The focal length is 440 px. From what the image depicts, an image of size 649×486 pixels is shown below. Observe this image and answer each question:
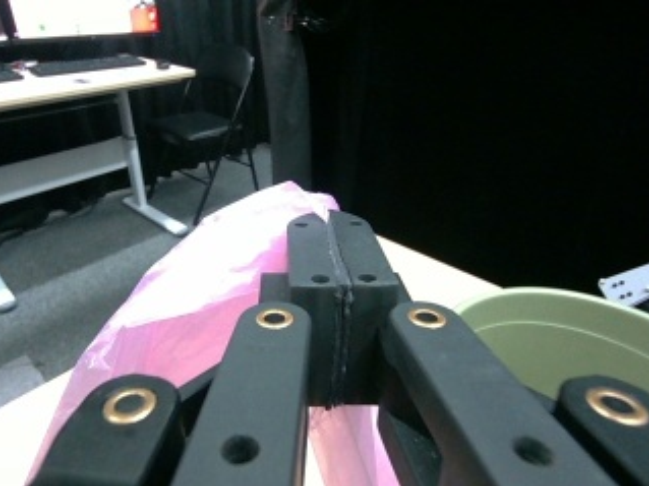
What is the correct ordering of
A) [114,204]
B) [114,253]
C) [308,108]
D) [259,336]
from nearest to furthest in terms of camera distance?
1. [259,336]
2. [308,108]
3. [114,253]
4. [114,204]

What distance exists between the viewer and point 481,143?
1.302 metres

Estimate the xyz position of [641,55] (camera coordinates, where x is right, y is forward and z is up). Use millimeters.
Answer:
(681, 1007, 404)

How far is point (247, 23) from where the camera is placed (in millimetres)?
2635

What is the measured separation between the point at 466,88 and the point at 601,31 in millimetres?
325

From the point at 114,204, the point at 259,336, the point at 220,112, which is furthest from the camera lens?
the point at 220,112

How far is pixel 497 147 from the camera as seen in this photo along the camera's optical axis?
1.274m

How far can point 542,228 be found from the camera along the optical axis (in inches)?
50.28

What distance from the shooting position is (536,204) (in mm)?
1263

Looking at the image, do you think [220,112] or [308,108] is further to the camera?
[220,112]

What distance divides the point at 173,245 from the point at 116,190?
67.5cm

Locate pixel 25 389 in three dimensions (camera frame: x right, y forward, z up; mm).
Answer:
(-900, 1248, -441)

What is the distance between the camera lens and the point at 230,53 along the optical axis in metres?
2.202

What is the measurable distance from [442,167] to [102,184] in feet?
5.845

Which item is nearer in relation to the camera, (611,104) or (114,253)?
(611,104)

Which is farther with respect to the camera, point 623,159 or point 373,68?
point 373,68

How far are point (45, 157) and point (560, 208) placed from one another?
76.80 inches

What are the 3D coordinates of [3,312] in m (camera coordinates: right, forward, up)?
(-1.182, 1.520, -0.254)

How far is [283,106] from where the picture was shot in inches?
64.33

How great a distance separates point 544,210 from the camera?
1.256 m

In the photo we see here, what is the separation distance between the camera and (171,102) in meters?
2.357

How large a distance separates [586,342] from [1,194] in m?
2.071

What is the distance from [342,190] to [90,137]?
4.203 ft
